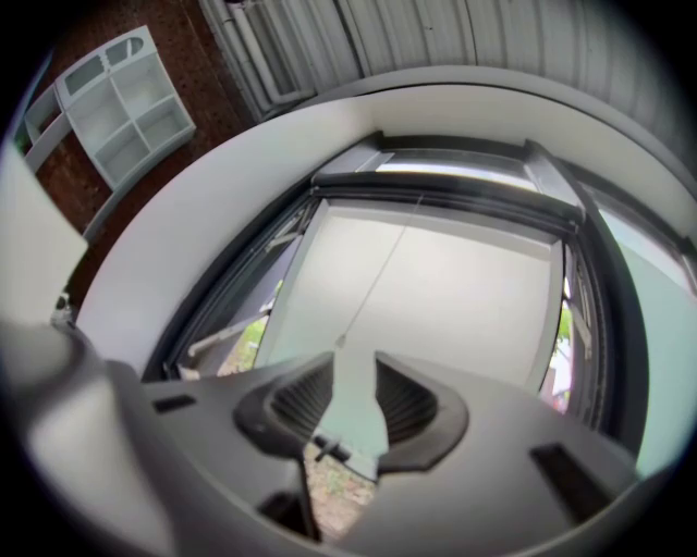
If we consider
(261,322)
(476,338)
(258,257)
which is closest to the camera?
(476,338)

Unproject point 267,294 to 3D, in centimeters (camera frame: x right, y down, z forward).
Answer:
(-31.8, 7.7, 56.9)

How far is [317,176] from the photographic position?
562 mm

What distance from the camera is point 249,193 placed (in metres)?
0.44

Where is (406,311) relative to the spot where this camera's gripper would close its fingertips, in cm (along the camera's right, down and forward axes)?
(15.1, 4.8, 31.0)

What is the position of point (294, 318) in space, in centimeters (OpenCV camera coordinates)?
(-20.7, 16.0, 55.7)

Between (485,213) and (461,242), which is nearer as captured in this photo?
(485,213)

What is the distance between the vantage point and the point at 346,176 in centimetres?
49.6

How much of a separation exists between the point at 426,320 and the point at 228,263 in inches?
22.61

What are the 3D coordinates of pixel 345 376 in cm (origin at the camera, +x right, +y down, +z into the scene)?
(-1.9, 29.8, 42.6)

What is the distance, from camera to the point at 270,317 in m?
0.55

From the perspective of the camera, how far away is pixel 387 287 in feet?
1.50

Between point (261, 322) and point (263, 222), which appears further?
point (261, 322)

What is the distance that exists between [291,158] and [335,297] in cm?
53.6

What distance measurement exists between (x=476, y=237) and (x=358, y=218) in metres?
0.38

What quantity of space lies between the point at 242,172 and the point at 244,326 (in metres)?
0.49

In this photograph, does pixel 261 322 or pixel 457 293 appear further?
pixel 261 322

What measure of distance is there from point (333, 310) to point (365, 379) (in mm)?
222

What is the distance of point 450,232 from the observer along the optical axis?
0.42m

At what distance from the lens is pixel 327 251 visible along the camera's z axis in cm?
58.1

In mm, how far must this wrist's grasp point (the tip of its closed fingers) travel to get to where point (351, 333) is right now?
374

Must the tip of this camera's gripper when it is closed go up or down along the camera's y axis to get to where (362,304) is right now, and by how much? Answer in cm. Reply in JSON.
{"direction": "down", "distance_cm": 3.6}

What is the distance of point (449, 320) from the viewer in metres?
0.37

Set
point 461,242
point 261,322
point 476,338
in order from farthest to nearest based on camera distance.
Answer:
point 261,322 > point 461,242 > point 476,338

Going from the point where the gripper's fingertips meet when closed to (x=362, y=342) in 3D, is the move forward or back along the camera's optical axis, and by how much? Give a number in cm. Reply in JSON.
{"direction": "forward", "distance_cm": 33.3}

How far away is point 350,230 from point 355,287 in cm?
21.2

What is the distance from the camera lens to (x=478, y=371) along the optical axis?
0.30m
